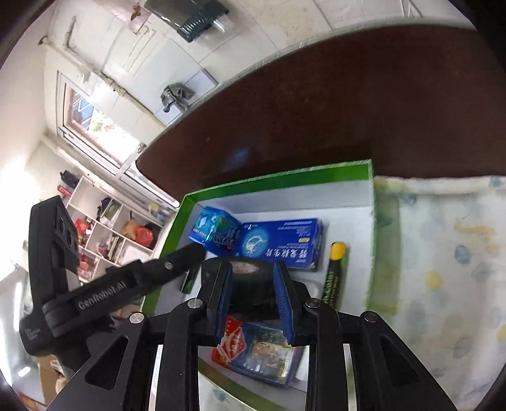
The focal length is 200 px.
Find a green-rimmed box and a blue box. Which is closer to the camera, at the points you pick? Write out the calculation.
Green-rimmed box: at (336, 194), depth ≈ 19.0 cm
Blue box: at (215, 229), depth ≈ 23.2 cm
Compare the depths: 19.0 < 23.2
Closer to the camera: green-rimmed box
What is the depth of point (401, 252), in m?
0.138
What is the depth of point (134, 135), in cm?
97.7
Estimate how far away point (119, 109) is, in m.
0.802
